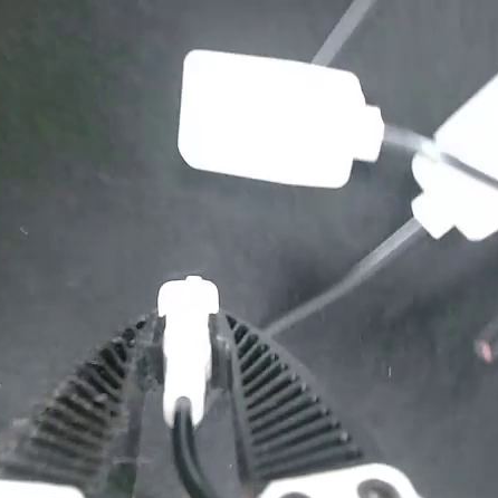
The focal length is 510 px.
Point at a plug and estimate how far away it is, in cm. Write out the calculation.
Pixel: (189, 348)
Edge pixels: (163, 351), (211, 351)
Apparent size = 211 - 163 = 48 px
Actual size ≈ 1.1 cm
Depth = focal length * actual size / apparent size = 510 * 1.1 / 48 = 11.7 cm
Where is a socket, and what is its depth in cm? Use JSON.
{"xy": [267, 117], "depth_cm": 15.5}
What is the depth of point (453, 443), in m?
0.23
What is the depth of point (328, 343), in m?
0.21
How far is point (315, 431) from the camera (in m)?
0.09
